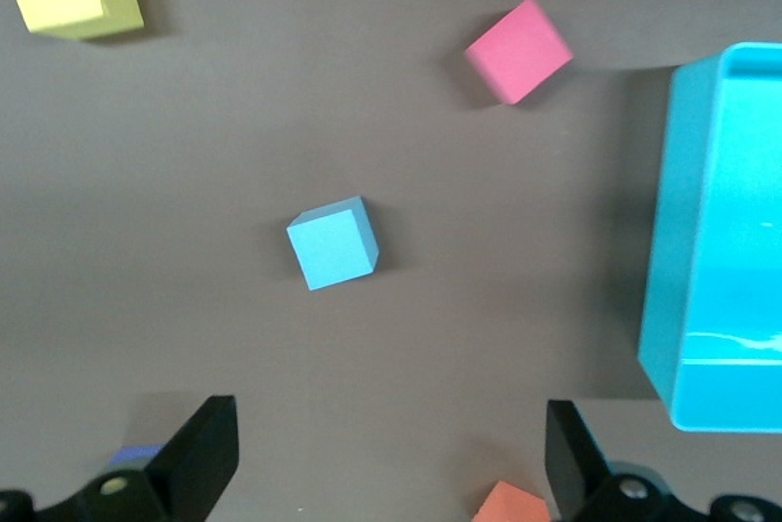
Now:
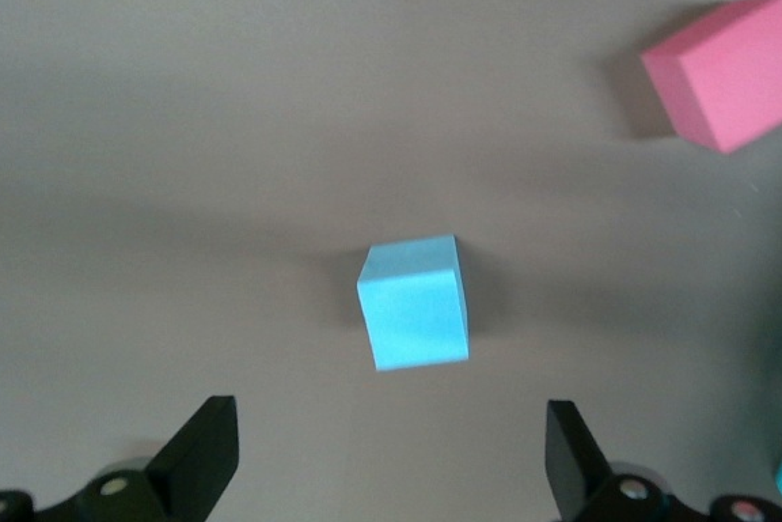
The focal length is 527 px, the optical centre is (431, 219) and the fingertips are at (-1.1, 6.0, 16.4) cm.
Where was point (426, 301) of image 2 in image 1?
[337, 234]
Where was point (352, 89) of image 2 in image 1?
[272, 101]
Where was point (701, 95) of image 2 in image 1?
[491, 69]
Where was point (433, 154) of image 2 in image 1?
[336, 139]
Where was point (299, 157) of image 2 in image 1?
[242, 154]
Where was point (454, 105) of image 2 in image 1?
[345, 103]
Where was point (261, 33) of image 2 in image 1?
[205, 71]
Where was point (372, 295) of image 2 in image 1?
[299, 234]
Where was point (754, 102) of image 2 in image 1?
[525, 69]
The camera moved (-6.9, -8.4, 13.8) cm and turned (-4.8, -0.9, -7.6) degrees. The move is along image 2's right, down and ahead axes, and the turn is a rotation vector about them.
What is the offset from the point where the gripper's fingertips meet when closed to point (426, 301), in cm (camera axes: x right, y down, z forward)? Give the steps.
Match in image 1: (337, 234)
Lens distortion: small
Corrected for the turn = (337, 234) rotated by (4.8, 0.9, 7.6) degrees = (347, 178)
Disparity in y = 178 - 301 = -123 px
Pixels from centre = 178 - 219 = -41 px
Depth = (focal length * move down - pixels from centre * move ahead) / disparity = (527 * (-8.4) - (-41) * 13.8) / (-123) = (-4426.8 - (-565.8)) / (-123) = -3861 / (-123) = 31.4 cm
Right of the camera = (x - centre x) * depth / focal length = (426 - 431) * 31.4 / 527 = -0.3 cm
Down from the camera = (y - centre y) * depth / focal length = (301 - 219) * 31.4 / 527 = 4.9 cm
Offset = (right, down, depth) - fingertips = (-0.3, 4.9, 31.4) - (-1.1, 6.0, 16.4) = (0.8, -1.1, 15.0) cm
Between the fingers? no
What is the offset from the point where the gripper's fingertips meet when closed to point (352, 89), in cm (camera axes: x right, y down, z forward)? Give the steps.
Match in image 1: (272, 101)
Lens distortion: small
Corrected for the turn = (272, 101) rotated by (4.8, 0.9, 7.6) degrees = (297, 34)
Disparity in x = 297 - 352 = -55 px
Pixels from centre = 297 - 431 = -134 px
Depth = (focal length * move right - pixels from centre * move ahead) / disparity = (527 * (-6.9) - (-134) * 13.8) / (-55) = (-3636.3 - (-1849.2)) / (-55) = -1787.1 / (-55) = 32.5 cm
Right of the camera = (x - centre x) * depth / focal length = (352 - 431) * 32.5 / 527 = -4.9 cm
Down from the camera = (y - centre y) * depth / focal length = (89 - 219) * 32.5 / 527 = -8.0 cm
Offset = (right, down, depth) - fingertips = (-4.9, -8.0, 32.5) - (-1.1, 6.0, 16.4) = (-3.8, -14.0, 16.1) cm
Between the fingers? no
